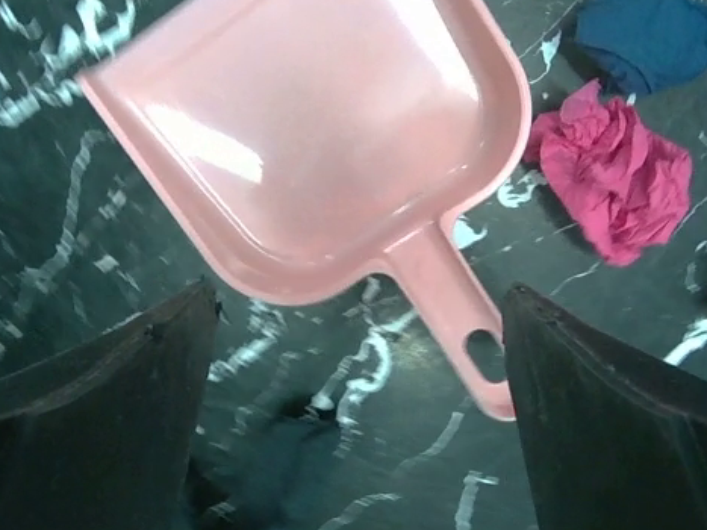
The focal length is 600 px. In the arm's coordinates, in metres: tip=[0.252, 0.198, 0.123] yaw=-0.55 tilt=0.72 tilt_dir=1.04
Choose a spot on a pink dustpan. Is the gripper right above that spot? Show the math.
Pink dustpan: at (329, 103)
Where the gripper would land: (362, 227)
Gap right in the picture ≈ -0.014 m
Gap up in the picture ≈ 0.053 m
Picture right, in the arm's axes = (cos(yaw), sin(yaw)) = (cos(-0.55), sin(-0.55)) = (0.853, -0.523)
Picture up, in the arm's axes = (-sin(yaw), cos(yaw)) = (0.523, 0.853)
Move = gap right * picture right + gap up * picture up = -0.014 * (0.853, -0.523) + 0.053 * (0.523, 0.853) = (0.016, 0.053) m
Goal = tip + move = (0.252, 0.198) + (0.016, 0.053) = (0.268, 0.251) m
Distance to move = sqrt(0.016^2 + 0.053^2) = 0.055 m
Lined up (within 0.02 m)? 0.055 >= 0.02, so no
